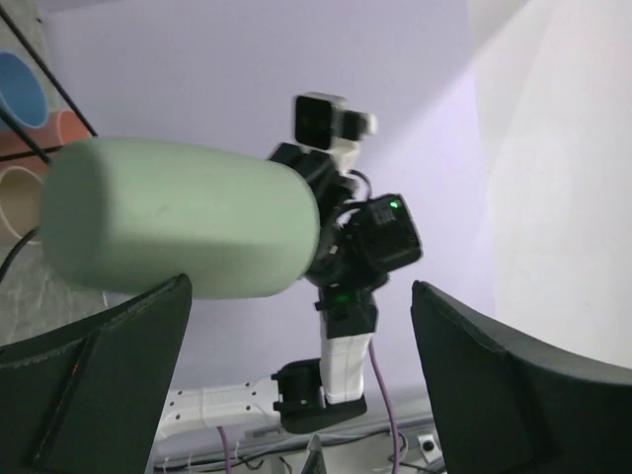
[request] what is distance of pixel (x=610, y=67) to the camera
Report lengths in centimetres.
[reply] 92.2 cm or so.
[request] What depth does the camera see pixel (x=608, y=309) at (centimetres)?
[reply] 100.6 cm, roughly.
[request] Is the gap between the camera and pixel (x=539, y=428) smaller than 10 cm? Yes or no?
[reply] yes
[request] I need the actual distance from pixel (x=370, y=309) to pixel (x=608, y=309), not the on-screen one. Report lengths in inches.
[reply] Somewhere around 37.2 in.
